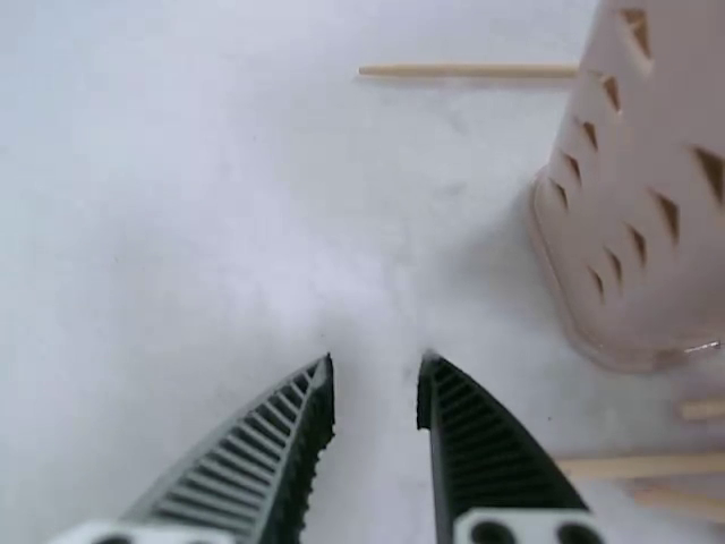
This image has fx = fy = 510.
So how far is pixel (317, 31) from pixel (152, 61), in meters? approximately 0.072 meters
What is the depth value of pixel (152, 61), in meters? approximately 0.220 meters
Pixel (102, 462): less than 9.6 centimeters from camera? no
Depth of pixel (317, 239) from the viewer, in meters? approximately 0.190 meters
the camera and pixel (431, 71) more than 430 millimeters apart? no
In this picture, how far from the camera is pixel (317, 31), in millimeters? approximately 212 millimeters
